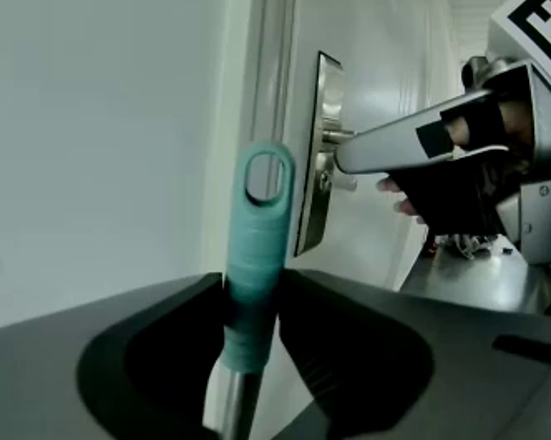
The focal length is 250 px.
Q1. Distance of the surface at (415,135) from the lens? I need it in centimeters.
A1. about 12.6 cm

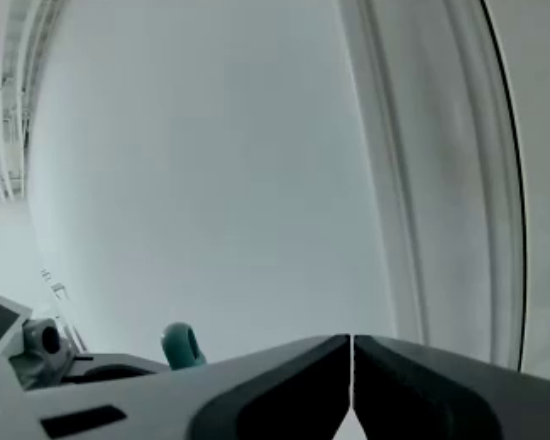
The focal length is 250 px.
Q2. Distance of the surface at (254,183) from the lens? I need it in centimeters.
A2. about 29.0 cm

